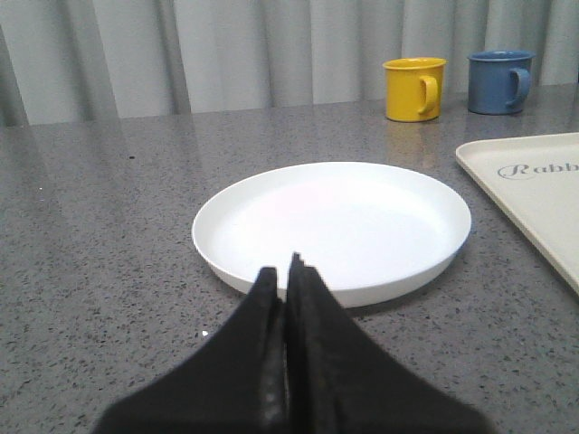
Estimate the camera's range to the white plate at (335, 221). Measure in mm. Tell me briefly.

Somewhere near 328 millimeters.

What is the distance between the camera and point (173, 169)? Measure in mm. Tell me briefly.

469 millimeters from the camera.

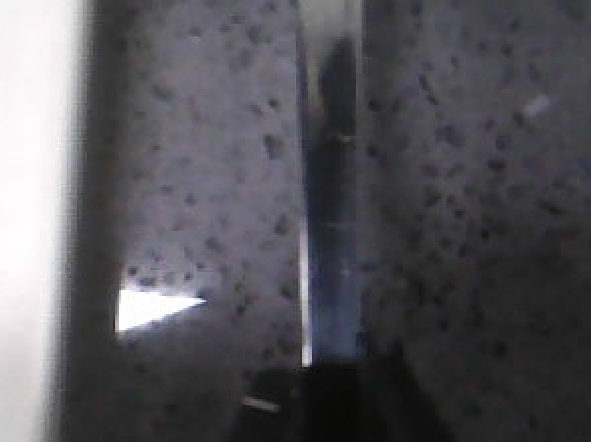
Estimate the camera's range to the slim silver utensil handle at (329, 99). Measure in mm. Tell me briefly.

Somewhere near 132 millimeters.

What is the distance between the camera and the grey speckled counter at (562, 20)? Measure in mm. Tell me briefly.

130 millimeters from the camera.

